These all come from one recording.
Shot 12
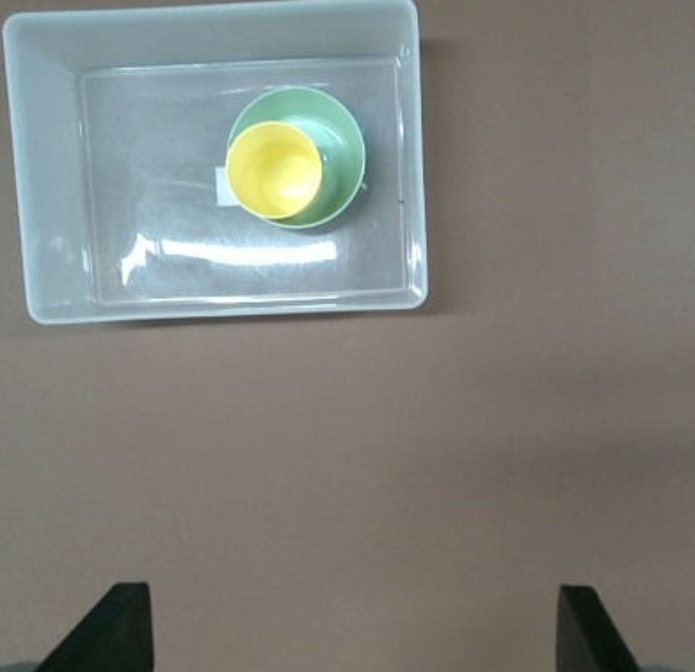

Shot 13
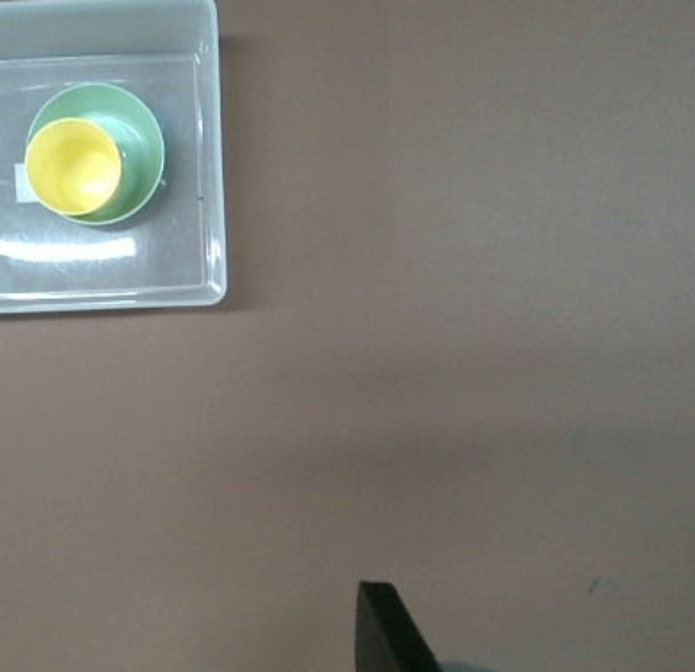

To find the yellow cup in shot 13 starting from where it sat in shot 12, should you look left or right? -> left
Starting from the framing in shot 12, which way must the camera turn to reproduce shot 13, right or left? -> right
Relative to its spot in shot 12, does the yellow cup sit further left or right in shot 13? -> left
